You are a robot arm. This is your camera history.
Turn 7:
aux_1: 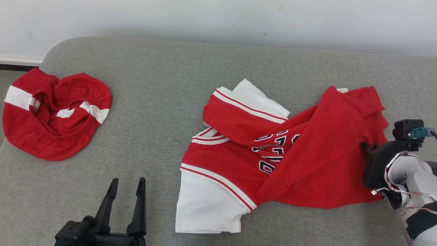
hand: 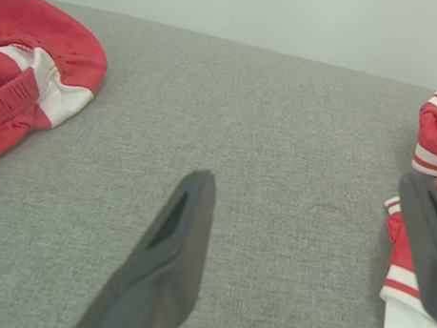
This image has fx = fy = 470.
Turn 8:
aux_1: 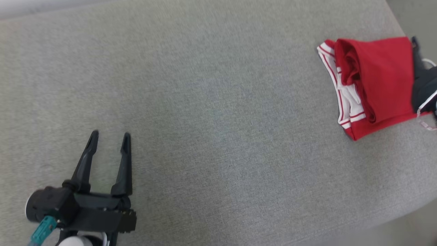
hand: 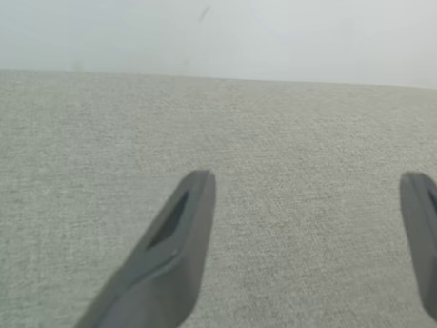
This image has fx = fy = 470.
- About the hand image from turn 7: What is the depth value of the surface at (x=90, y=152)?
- 26.7cm
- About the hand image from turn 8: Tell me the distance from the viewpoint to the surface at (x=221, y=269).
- 18.1cm
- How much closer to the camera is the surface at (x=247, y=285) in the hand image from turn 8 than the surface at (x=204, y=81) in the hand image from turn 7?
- 17.8cm
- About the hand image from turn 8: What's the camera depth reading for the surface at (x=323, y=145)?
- 28.7cm
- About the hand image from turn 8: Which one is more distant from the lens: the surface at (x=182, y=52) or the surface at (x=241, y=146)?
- the surface at (x=182, y=52)
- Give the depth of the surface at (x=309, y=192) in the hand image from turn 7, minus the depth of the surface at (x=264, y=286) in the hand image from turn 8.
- 8.3cm
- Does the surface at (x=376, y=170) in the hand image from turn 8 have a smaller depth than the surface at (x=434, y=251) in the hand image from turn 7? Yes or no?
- no
